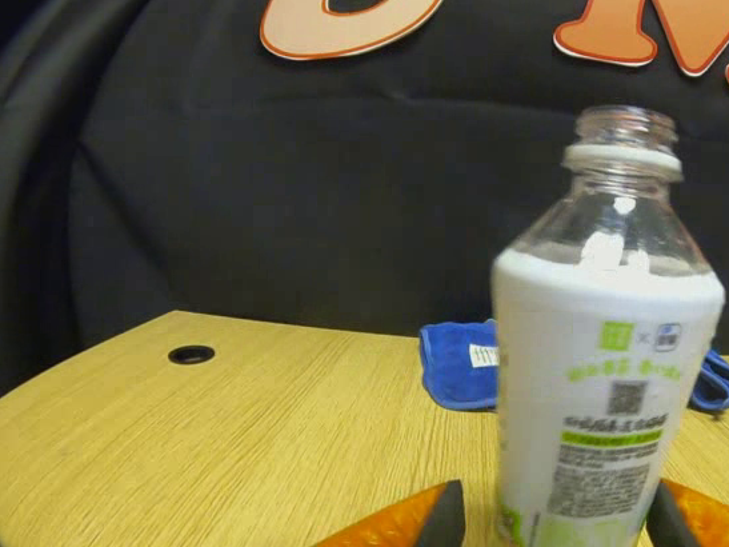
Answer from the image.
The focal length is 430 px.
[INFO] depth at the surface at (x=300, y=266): 530 millimeters
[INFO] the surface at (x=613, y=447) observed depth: 71 millimeters
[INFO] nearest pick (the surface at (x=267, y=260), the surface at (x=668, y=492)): The surface at (x=668, y=492)
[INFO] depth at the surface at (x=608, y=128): 80 millimeters
